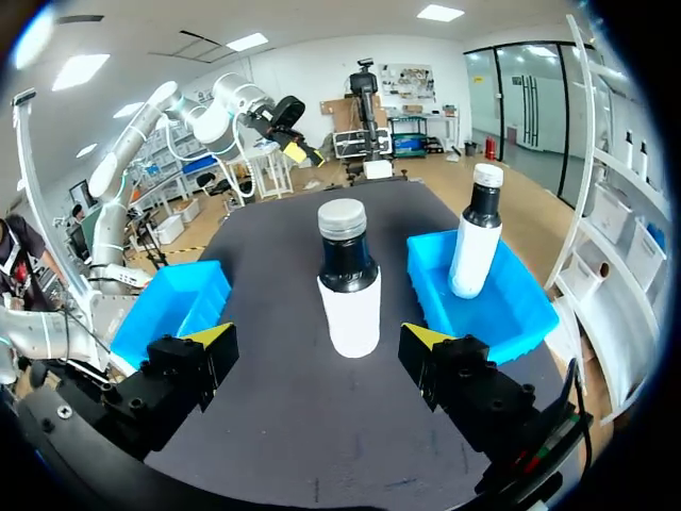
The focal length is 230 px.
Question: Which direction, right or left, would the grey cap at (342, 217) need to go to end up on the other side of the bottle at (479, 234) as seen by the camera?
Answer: Right

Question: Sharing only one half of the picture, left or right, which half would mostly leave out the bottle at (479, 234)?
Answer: Left

